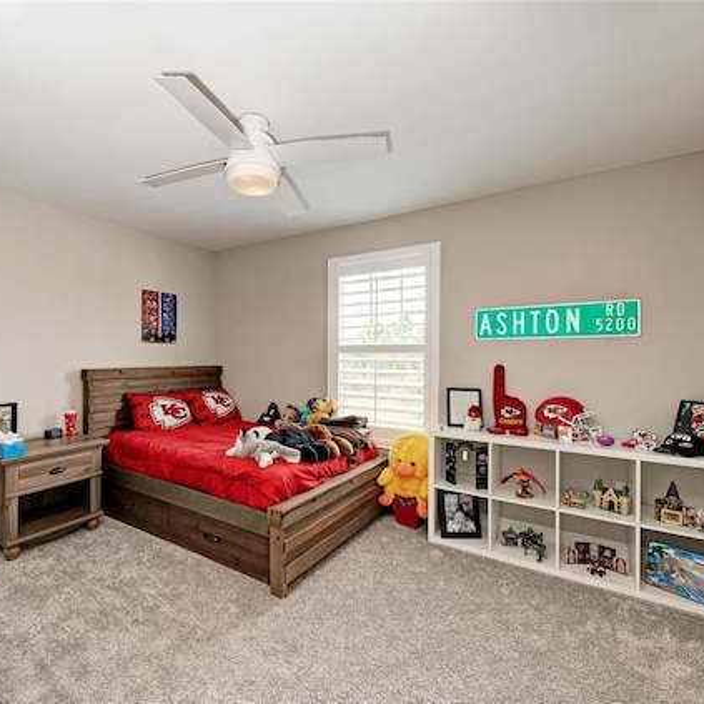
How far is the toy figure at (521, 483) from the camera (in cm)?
281.9
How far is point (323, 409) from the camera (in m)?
3.691
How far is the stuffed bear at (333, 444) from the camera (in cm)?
311.1
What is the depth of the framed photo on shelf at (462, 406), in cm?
322.5
